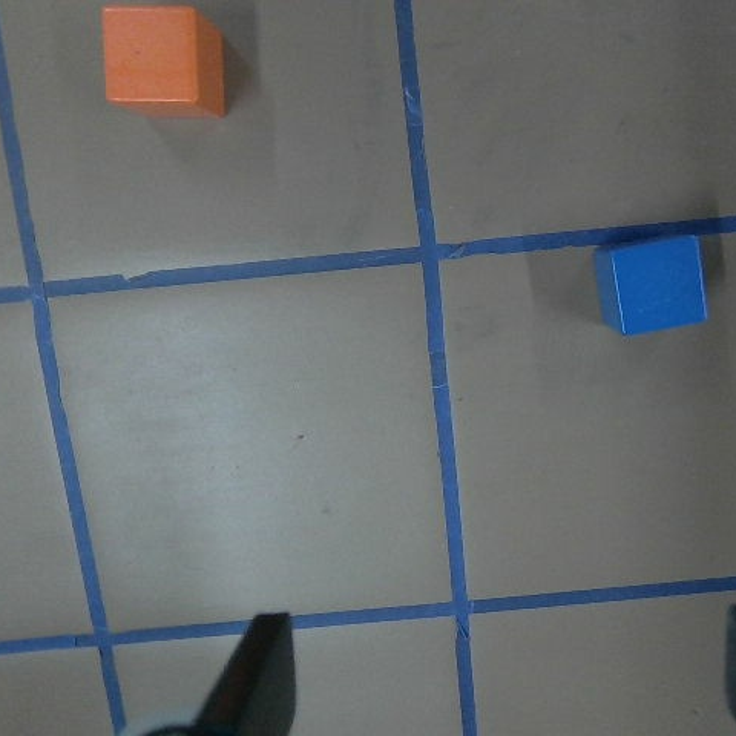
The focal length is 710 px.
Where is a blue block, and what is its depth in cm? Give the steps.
Position in the image: (652, 282)
Opposite edges: (645, 242), (657, 331)
Size in pixels = √((657 - 645)² + (331 - 242)²) = 90 px
Real size ≈ 5.0 cm
Distance = focal length × real size / size in pixels = 710 × 5.0 / 90 = 39.4 cm
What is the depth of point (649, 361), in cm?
45.7
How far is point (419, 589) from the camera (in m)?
0.484
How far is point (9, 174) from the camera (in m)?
0.431
